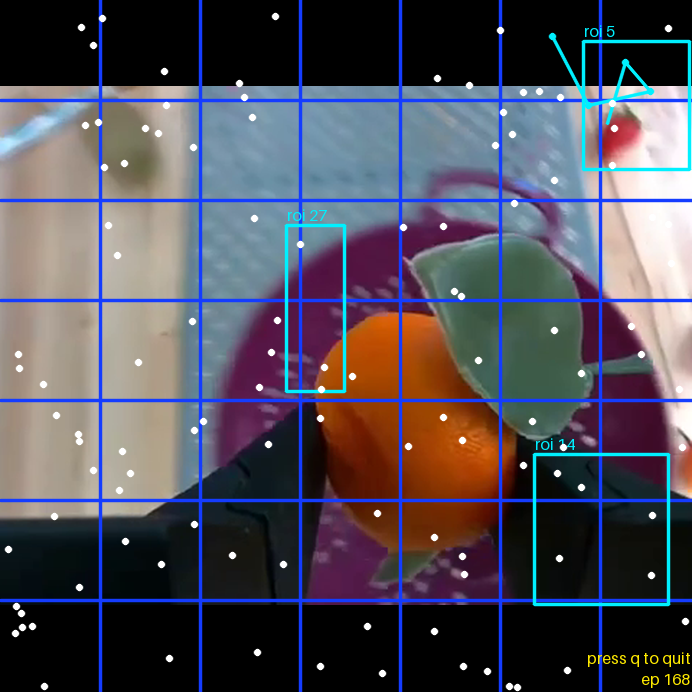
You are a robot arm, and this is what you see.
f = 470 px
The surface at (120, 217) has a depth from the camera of 394 millimeters.
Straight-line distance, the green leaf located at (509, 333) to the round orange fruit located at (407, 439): 25 millimeters.
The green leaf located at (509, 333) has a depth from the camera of 76 millimeters.
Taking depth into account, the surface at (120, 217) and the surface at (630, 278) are 427 millimeters apart.
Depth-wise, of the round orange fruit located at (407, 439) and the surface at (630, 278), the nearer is the round orange fruit located at (407, 439).
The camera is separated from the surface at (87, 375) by 365 millimeters.
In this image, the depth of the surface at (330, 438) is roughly 90 millimeters.
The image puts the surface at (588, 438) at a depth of 176 millimeters.
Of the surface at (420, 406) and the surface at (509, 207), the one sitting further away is the surface at (509, 207).
